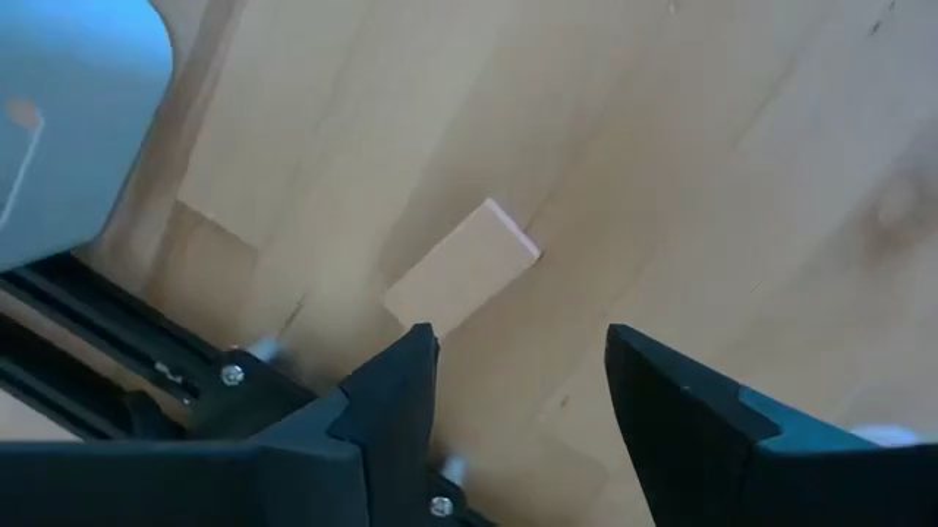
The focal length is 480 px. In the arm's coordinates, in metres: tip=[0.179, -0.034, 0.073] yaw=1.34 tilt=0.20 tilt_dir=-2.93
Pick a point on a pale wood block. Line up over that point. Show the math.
Pale wood block: pixel (463, 287)
Where the gripper would land: (517, 281)
Error right in the image ≈ -0.023 m
Error up in the image ≈ -0.003 m
Image right, in the arm's axes = (cos(yaw), sin(yaw)) = (cos(1.34), sin(1.34)) = (0.229, 0.973)
Image up, in the arm's axes = (-sin(yaw), cos(yaw)) = (-0.973, 0.229)
Move = error right × image right + error up × image up = -0.023 × (0.229, 0.973) + (-0.003) × (-0.973, 0.229) = (-0.002, -0.023) m
Goal = tip + move = (0.179, -0.034) + (-0.002, -0.023) = (0.177, -0.057) m
Length of the move = √((-0.002)² + (-0.023)²) = 0.023 m
Already lined up (within 0.02 m)? 0.023 ≥ 0.02, so no
